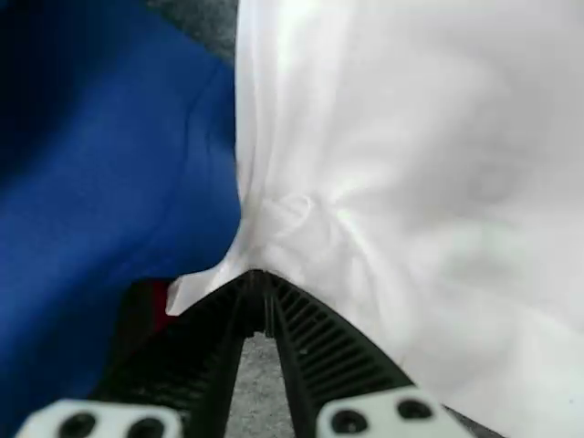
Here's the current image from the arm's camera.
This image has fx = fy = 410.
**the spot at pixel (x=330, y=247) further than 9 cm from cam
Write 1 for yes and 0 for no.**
1

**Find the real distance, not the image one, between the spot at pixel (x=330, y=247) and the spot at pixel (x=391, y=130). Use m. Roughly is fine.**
0.04

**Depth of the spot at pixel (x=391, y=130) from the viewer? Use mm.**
121

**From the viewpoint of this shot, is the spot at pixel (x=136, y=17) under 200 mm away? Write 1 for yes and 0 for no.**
1

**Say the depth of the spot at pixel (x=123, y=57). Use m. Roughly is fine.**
0.08

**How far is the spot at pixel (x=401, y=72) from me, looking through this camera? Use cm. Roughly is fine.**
12

